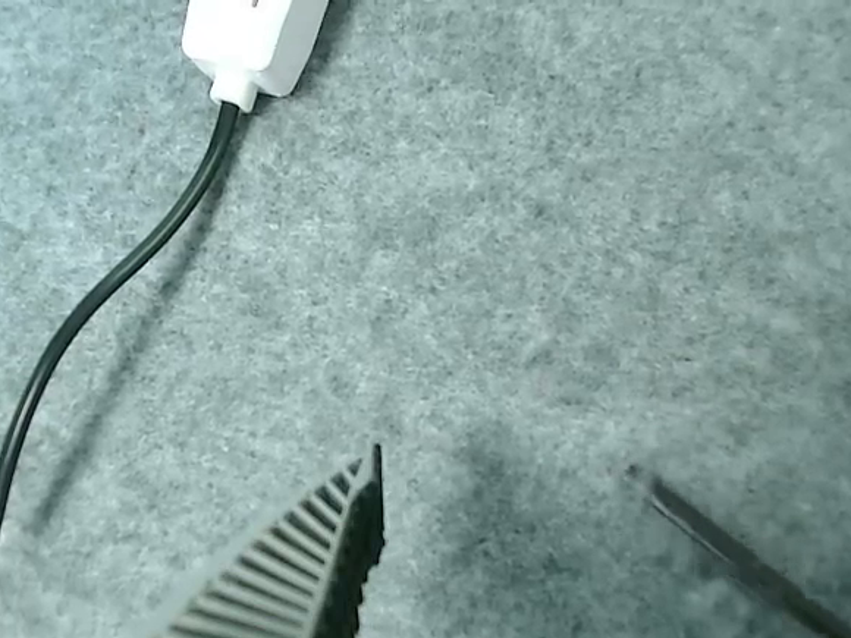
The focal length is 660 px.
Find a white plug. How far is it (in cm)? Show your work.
Location: (253, 44)
Opposite edges: (188, 56), (308, 56)
Apparent size = 308 - 188 = 120 px
Real size ≈ 3.2 cm
Distance from the camera = focal length × real size / apparent size = 660 × 3.2 / 120 = 17.6 cm
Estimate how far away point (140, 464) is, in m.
0.165
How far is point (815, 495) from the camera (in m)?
0.140
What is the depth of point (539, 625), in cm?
14.1
